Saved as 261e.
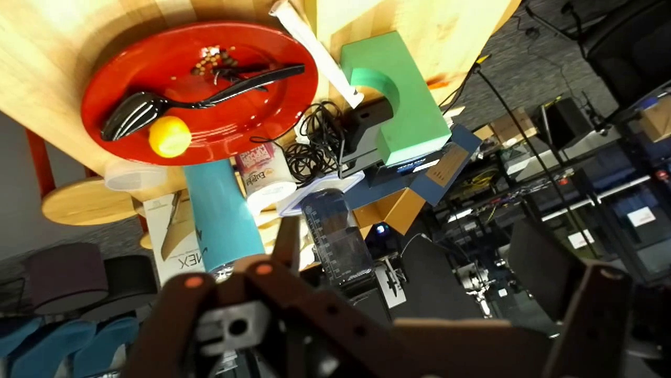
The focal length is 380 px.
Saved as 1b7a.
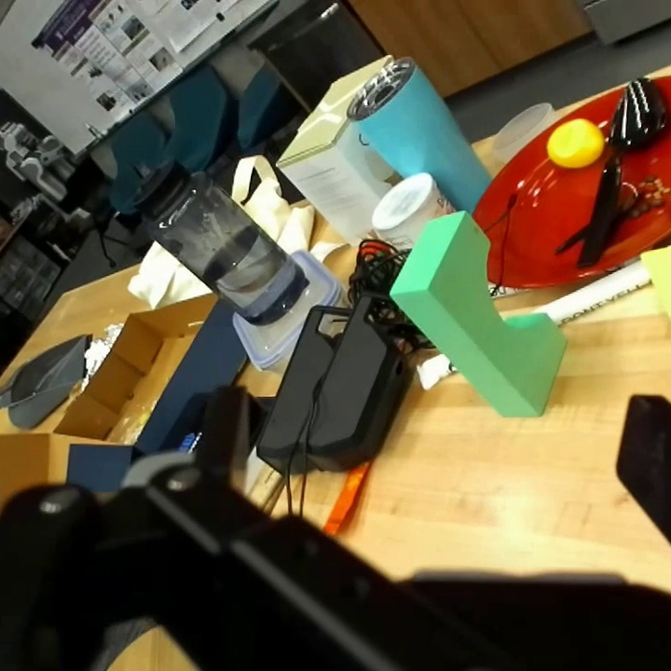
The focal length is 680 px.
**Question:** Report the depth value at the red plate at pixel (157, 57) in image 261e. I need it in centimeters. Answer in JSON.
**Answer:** {"result_cm": 36.0}

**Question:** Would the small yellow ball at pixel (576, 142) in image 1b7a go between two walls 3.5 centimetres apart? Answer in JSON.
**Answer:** {"result": false}

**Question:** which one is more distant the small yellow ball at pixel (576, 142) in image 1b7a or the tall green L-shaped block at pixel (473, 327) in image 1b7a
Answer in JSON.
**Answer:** {"result": "small yellow ball"}

